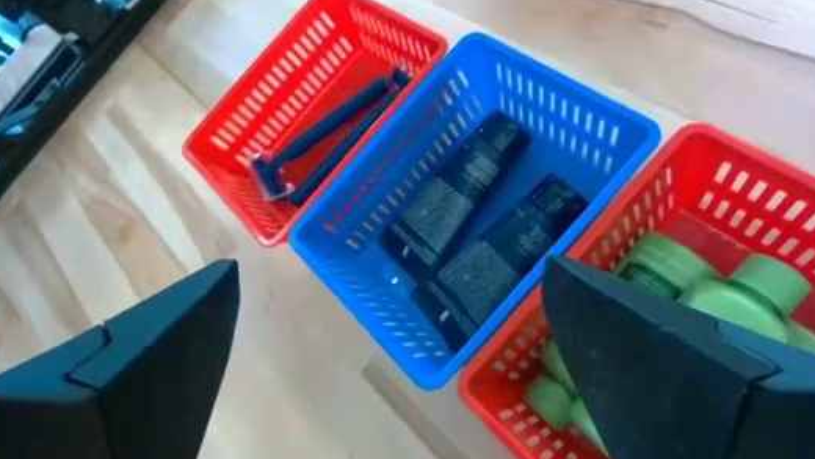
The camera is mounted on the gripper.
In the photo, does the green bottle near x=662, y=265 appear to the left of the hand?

no

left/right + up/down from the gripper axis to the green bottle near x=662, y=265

124 millimeters right / 49 millimeters down

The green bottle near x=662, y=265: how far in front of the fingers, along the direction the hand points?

around 103 millimeters

